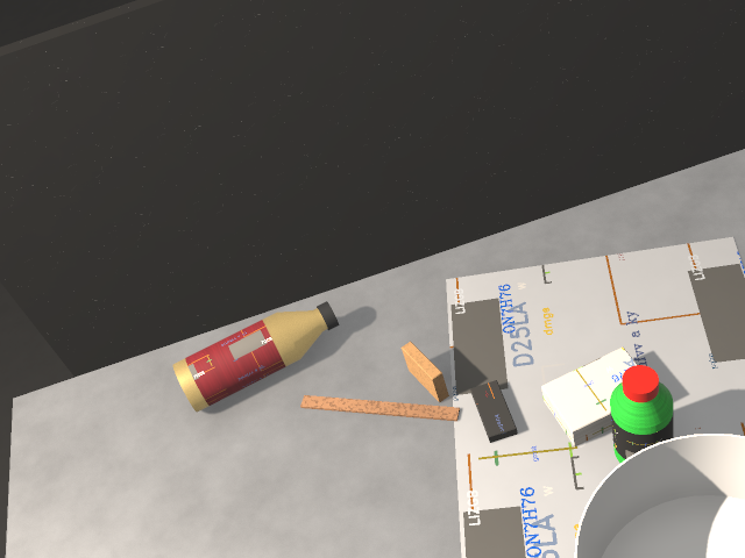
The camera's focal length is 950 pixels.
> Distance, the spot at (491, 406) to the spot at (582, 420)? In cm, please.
9.4
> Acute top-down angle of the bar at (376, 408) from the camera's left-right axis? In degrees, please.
14
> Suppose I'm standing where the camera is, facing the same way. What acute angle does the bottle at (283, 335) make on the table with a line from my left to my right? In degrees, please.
25
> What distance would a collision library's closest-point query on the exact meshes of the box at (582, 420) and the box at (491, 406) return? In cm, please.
3.6
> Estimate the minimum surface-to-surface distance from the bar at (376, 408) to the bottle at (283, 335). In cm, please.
4.0
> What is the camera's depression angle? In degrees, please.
46
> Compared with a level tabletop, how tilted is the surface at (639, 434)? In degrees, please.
90
